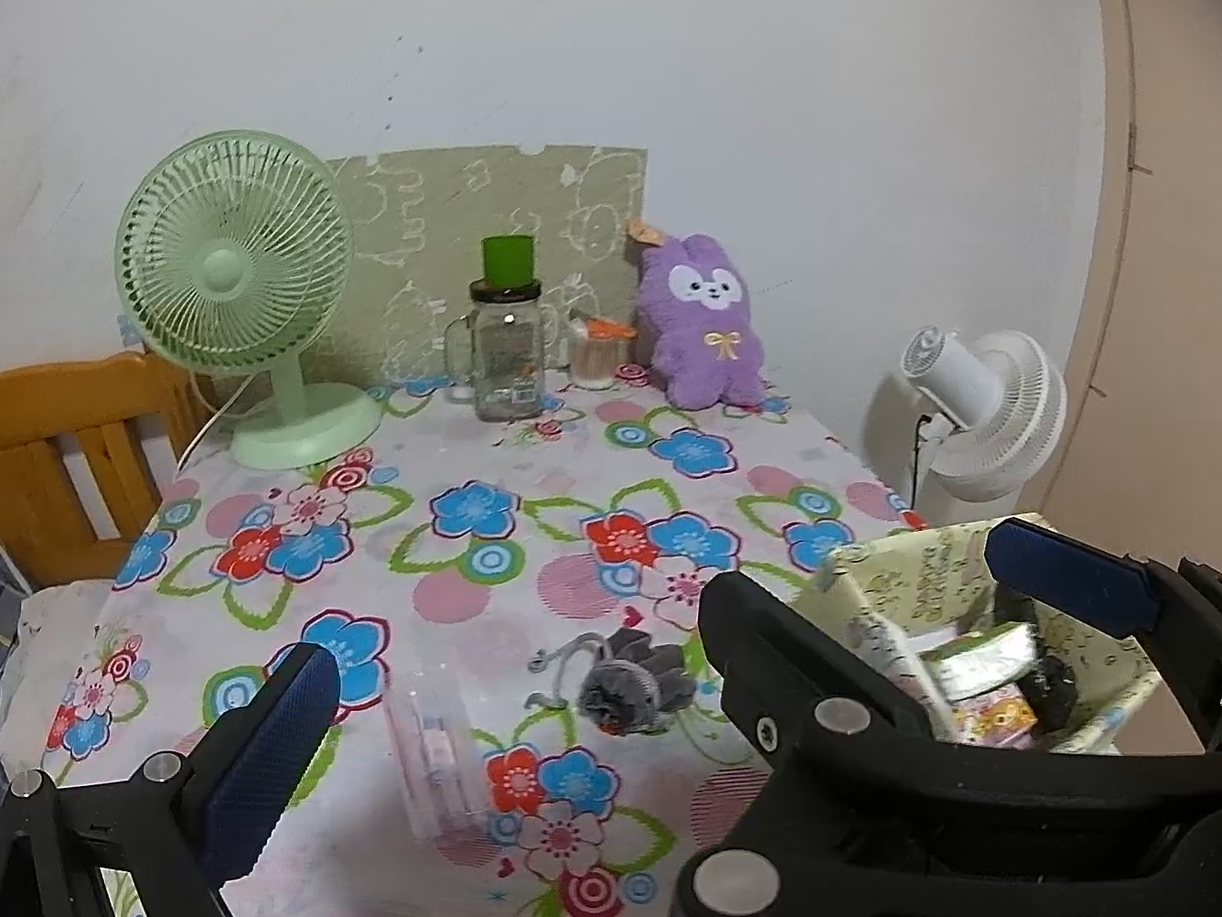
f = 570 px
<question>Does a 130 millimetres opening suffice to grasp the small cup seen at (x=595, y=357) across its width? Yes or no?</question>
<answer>yes</answer>
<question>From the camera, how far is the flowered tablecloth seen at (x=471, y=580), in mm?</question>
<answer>383 millimetres</answer>
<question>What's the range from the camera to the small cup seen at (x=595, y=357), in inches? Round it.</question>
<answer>25 inches</answer>
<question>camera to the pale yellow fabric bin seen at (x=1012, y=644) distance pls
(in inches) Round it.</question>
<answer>8 inches</answer>
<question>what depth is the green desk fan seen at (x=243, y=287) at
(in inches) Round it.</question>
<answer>15 inches</answer>
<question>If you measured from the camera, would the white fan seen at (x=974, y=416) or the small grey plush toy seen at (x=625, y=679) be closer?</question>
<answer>the small grey plush toy</answer>
